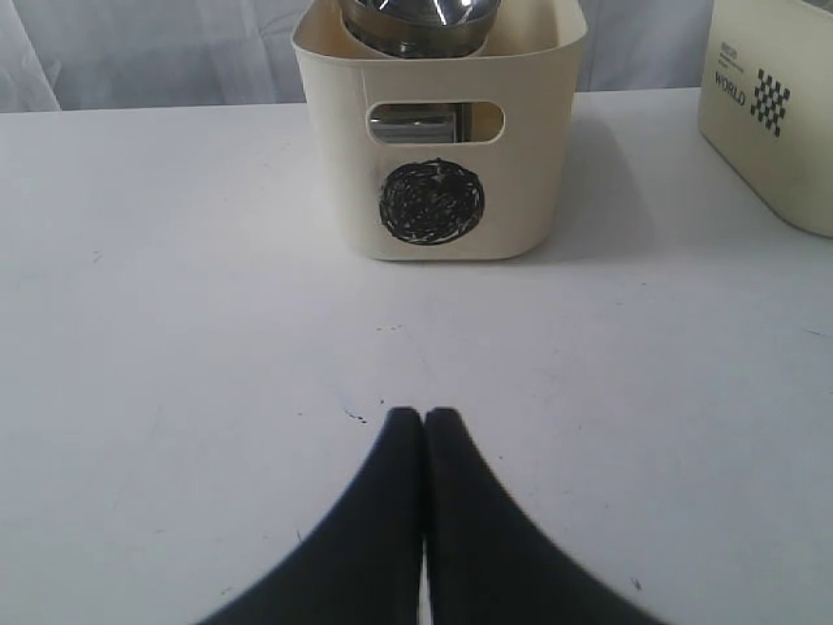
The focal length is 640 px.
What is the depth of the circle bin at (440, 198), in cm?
39.6
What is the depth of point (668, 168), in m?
0.54
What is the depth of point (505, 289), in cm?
41.6
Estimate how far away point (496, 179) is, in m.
0.40
